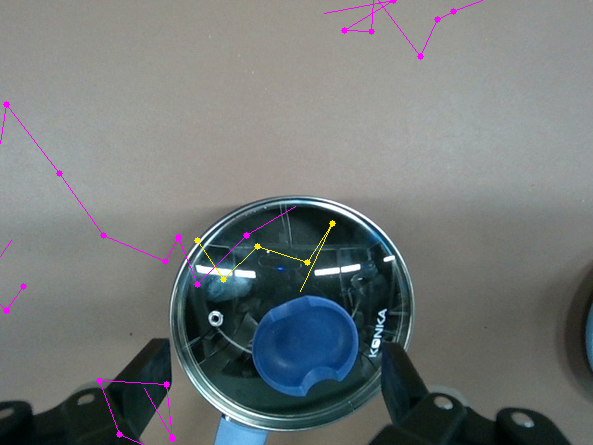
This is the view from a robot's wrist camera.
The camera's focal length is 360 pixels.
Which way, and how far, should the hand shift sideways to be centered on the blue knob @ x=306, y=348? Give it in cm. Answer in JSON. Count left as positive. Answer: {"left_cm": -1.4}
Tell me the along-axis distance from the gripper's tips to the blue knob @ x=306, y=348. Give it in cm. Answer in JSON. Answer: {"estimate_cm": 4.5}
